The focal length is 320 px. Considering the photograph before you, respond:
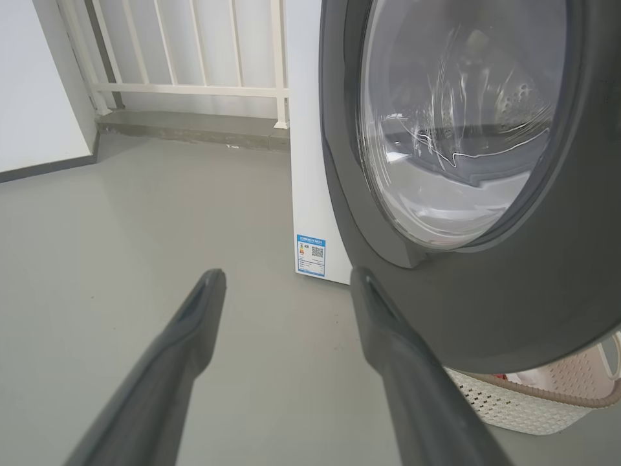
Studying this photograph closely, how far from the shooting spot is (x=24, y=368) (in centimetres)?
47.7

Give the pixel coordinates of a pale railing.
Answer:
(197, 52)

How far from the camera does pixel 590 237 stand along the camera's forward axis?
17.9 cm

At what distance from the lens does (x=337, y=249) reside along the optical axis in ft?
2.132

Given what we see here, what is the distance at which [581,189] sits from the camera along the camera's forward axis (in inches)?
7.19

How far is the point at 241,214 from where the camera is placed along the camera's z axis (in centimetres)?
89.7

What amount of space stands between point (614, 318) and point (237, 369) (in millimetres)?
501

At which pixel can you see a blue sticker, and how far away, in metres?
(311, 255), 0.679 metres

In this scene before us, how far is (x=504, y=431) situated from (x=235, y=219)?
72.9 centimetres

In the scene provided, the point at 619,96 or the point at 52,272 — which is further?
the point at 52,272

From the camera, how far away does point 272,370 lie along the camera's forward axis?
0.536 m

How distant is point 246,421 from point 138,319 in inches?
11.54

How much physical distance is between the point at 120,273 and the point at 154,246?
0.348ft

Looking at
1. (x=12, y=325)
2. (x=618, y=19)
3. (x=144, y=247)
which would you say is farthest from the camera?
(x=144, y=247)

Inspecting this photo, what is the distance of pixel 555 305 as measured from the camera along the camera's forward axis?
0.647ft

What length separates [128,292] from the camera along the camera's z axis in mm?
632

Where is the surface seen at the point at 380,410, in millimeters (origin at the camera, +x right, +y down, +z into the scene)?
(113, 287, 503)

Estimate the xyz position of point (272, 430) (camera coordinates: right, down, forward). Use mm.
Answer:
(-57, 300, 459)

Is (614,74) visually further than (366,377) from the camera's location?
No
